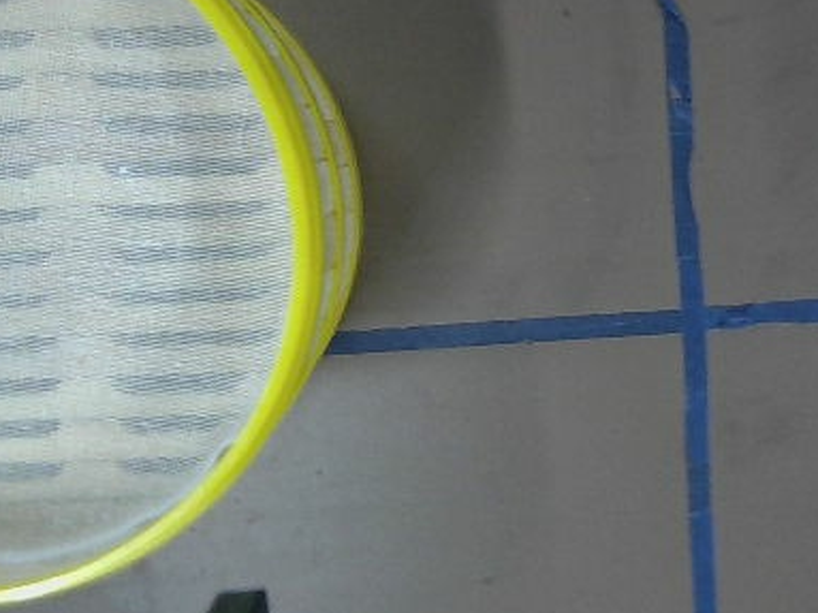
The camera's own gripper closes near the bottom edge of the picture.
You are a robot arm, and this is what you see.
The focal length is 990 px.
### What is the forward (approach-axis) distance from the jaw tips to the steamer seen at (20, 233)? Roughly is fine. Spell it out.
Seventeen centimetres.

### Horizontal and vertical move so the jaws point at the steamer seen at (20, 233)? Roughly is fine. Spell it out.
Seventeen centimetres left, five centimetres up.

